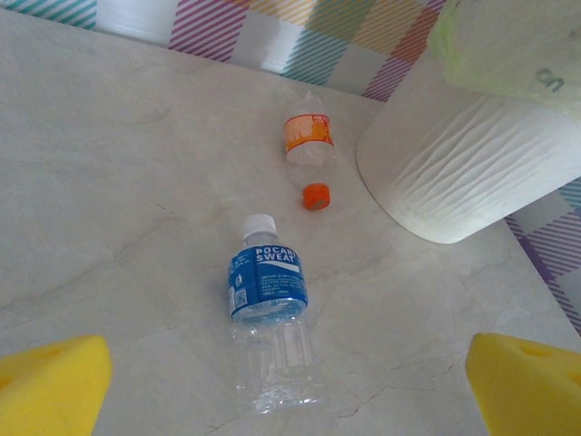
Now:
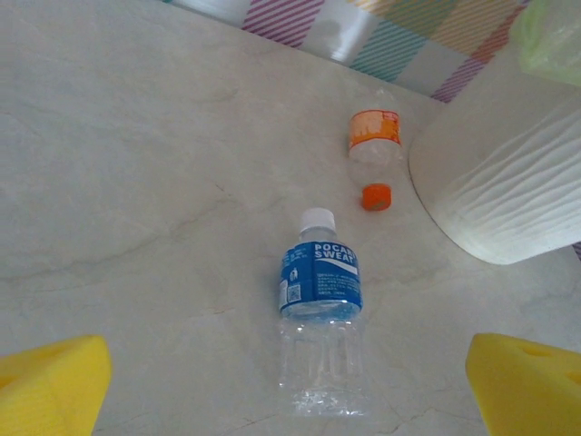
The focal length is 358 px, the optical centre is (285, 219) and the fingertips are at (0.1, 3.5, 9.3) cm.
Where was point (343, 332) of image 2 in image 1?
[290, 328]
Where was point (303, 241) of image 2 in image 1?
[245, 247]
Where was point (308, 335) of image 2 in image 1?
[258, 336]
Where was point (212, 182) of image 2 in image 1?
[153, 202]
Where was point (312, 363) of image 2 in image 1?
[264, 361]
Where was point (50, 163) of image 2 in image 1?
out of view
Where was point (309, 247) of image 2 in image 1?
[250, 252]
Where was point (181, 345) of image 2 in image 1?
[136, 365]
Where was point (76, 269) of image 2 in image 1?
[17, 306]
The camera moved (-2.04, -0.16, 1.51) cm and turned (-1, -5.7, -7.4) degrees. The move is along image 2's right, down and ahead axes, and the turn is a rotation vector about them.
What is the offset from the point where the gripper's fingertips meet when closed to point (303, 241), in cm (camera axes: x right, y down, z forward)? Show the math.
Same point in image 1: (245, 247)
Lens distortion: small
Without the rotation = (245, 247) rotated by (1, 5.7, 7.4) degrees = (278, 238)
Shift in x = 278 - 303 = -25 px
Pixels from centre = 278 - 285 = -7 px
Depth = (focal length * move right - pixels from centre * move ahead) / shift = (358 * (-2.04) - (-7) * 1.51) / (-25) = (-730.32 - (-10.57)) / (-25) = -719.75 / (-25) = 28.8 cm
Right of the camera = (x - centre x) * depth / focal length = (303 - 285) * 28.8 / 358 = 1.4 cm
Down from the camera = (y - centre y) * depth / focal length = (241 - 219) * 28.8 / 358 = 1.8 cm
Offset = (right, down, depth) - fingertips = (1.4, 1.8, 28.8) - (0.1, 3.5, 9.3) = (1.3, -1.7, 19.5) cm
Would the fingertips close on that exact spot? no
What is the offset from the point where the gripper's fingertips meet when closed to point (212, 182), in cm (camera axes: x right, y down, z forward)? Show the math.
Same point in image 1: (153, 202)
Lens distortion: small, but the parallax is too slight for a reliable depth
Depth ≈ 32.7 cm
Right of the camera = (x - centre x) * depth / focal length = (212 - 285) * 32.7 / 358 = -6.7 cm
Down from the camera = (y - centre y) * depth / focal length = (182 - 219) * 32.7 / 358 = -3.4 cm
Offset = (right, down, depth) - fingertips = (-6.7, -3.4, 32.7) - (0.1, 3.5, 9.3) = (-6.8, -6.9, 23.4) cm
Would the fingertips close on that exact spot? no
